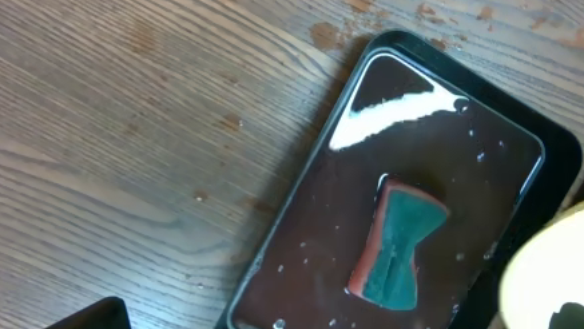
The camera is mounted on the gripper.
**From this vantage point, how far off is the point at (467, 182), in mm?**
340 millimetres.

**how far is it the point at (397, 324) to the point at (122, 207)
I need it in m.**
0.237 metres.

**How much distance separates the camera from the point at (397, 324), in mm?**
353 millimetres.

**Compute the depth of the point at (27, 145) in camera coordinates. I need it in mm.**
331 millimetres.

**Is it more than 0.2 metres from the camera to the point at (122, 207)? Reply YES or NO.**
YES.

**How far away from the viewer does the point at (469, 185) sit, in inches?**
13.4 inches.

